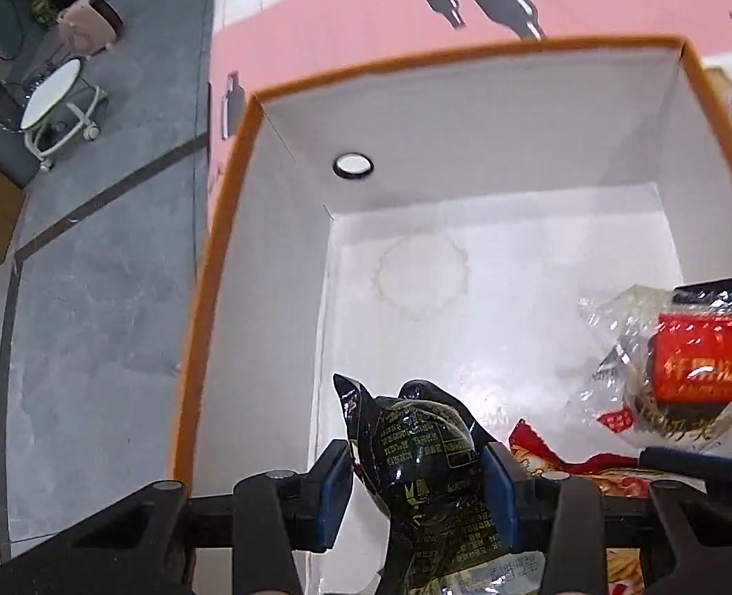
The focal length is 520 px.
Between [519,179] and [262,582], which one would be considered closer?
[262,582]

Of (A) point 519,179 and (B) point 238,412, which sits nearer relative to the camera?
(B) point 238,412

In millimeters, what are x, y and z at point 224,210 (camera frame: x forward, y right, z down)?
(215, -61, -37)

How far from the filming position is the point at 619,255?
10.47 inches

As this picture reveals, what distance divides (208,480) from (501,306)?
176 millimetres

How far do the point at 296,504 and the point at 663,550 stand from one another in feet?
0.239

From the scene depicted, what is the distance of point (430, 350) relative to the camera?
0.908ft

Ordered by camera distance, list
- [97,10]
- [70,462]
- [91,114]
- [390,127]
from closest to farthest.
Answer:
1. [390,127]
2. [70,462]
3. [91,114]
4. [97,10]

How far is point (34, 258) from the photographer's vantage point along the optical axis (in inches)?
45.98

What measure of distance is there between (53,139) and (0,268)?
42.2 cm

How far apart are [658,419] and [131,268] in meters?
1.047

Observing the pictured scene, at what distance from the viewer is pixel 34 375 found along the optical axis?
98.1cm

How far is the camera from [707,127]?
176 mm

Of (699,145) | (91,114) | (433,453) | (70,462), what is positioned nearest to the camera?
(433,453)

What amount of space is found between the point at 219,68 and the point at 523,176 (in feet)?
1.189

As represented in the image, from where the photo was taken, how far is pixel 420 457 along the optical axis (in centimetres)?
13.6

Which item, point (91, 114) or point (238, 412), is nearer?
point (238, 412)

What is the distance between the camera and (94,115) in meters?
1.354

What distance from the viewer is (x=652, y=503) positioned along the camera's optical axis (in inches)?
3.13

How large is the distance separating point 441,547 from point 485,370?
14.4cm

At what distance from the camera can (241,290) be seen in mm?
221

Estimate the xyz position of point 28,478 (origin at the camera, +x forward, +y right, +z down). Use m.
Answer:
(0.866, -0.720, 0.356)

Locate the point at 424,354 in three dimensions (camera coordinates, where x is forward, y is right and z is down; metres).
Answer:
(0.277, 0.032, 0.031)
